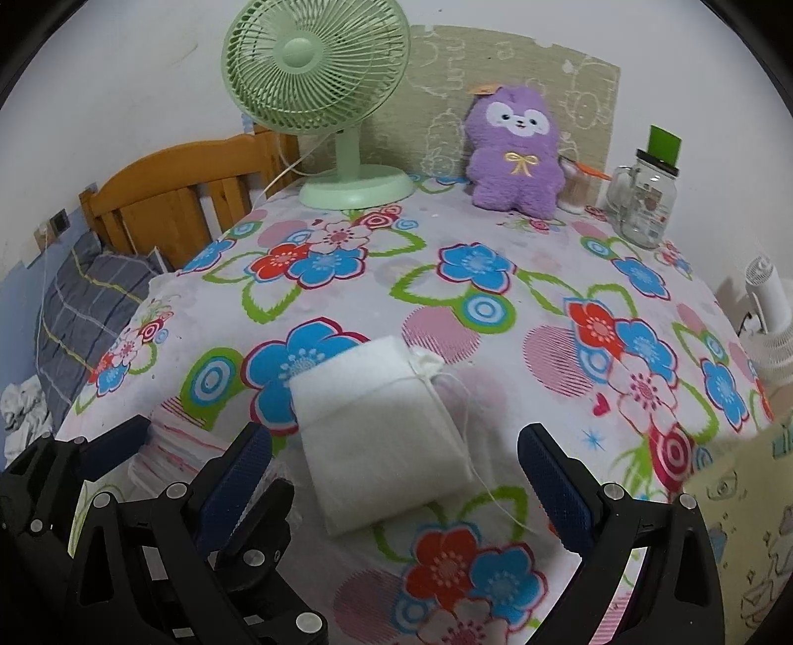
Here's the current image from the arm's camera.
Before the grasp: does the white drawstring pouch @ (x=384, y=446) fit within a 30 mm grip aperture?
[A] Yes
[B] No
Answer:
B
Please tell me whether the purple plush toy @ (x=513, y=168) or the white drawstring pouch @ (x=384, y=446) is farther from the camera.
[A] the white drawstring pouch
[B] the purple plush toy
Answer:
B
